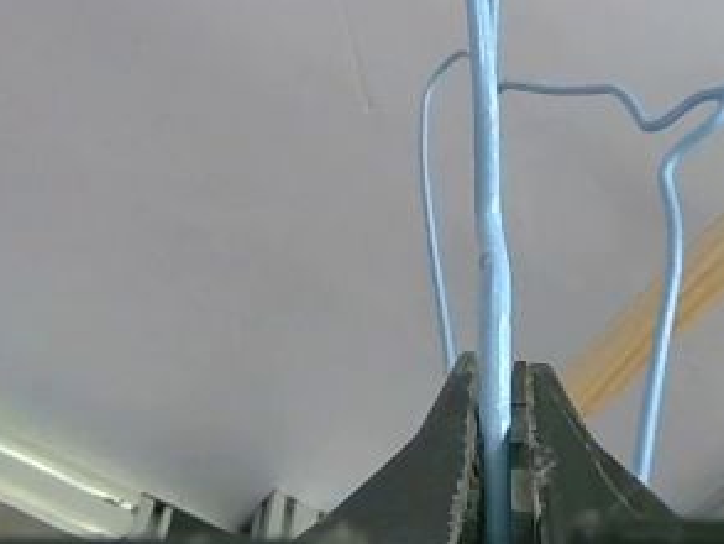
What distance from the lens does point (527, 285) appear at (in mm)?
658

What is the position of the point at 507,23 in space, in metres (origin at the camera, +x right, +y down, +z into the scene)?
(0.085, -0.145, 0.559)

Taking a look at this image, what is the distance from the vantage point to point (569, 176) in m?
0.61

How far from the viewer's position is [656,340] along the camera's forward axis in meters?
0.29

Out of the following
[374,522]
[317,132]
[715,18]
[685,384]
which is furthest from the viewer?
[685,384]

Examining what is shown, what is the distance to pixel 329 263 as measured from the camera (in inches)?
25.96

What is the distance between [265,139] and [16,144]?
14.9 cm

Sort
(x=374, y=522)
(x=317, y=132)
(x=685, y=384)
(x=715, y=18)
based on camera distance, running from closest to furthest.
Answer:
(x=374, y=522)
(x=715, y=18)
(x=317, y=132)
(x=685, y=384)

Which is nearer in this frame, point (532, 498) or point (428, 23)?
point (532, 498)

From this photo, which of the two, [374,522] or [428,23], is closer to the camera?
[374,522]

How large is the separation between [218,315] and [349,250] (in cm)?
10.5

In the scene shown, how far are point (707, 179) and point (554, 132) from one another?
0.353 feet

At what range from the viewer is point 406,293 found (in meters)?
0.67

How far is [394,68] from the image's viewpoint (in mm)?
580

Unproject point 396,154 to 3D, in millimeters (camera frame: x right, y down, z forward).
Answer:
(23, -74, 612)

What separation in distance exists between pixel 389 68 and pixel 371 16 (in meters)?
0.03

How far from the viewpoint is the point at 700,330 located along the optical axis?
2.179 feet

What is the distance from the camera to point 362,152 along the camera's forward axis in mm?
613

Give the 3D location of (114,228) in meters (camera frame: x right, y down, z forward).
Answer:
(-0.155, -0.028, 0.654)

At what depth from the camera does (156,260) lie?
0.67 m

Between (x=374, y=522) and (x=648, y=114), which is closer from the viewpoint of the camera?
(x=374, y=522)

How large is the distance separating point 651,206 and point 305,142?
226 millimetres

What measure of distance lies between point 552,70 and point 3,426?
44.7cm
